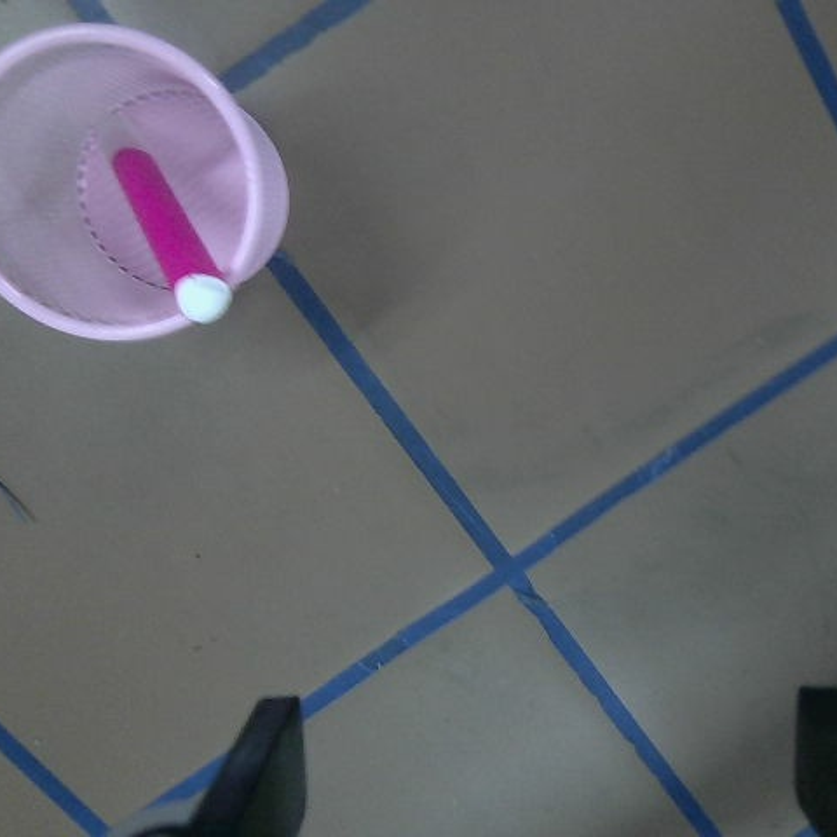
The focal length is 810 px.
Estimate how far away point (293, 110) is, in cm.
32.7
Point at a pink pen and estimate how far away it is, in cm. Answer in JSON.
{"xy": [204, 297], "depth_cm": 23.2}
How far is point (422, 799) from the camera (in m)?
0.415
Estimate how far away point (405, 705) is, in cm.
40.1
